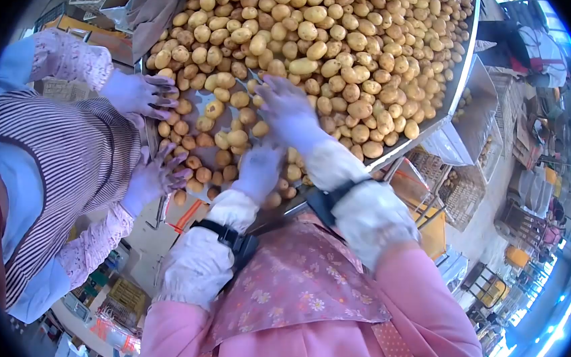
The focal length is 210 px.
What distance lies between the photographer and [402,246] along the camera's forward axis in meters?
0.24

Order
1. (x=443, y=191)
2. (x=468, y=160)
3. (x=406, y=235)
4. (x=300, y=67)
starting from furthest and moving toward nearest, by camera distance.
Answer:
(x=443, y=191) → (x=468, y=160) → (x=300, y=67) → (x=406, y=235)

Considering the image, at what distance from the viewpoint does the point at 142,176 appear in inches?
14.85

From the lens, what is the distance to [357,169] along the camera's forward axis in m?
0.32

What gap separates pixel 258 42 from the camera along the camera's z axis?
1.174ft

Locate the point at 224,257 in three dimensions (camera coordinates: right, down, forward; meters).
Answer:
(-0.100, 0.130, 0.311)

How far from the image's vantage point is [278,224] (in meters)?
0.52

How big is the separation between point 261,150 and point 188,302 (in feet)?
1.10

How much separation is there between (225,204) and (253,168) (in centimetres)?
10.6

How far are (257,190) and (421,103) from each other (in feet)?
1.68

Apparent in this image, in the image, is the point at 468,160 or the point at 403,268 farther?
the point at 468,160

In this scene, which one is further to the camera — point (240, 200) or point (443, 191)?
point (443, 191)

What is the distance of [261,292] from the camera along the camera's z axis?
0.766ft

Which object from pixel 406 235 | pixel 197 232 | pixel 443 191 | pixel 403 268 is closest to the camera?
pixel 403 268

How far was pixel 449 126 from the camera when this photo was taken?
0.49 metres

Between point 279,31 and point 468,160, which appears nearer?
point 279,31

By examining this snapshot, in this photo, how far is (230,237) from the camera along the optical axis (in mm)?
334

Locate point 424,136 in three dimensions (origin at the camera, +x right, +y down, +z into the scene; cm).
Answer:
(37.2, -11.5, 45.3)

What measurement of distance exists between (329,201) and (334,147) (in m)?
0.09

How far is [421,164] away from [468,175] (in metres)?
0.42

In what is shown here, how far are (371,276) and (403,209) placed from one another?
0.378 feet

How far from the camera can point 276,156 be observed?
45.0cm

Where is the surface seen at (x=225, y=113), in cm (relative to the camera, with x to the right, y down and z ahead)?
(-15.1, -16.4, 48.4)
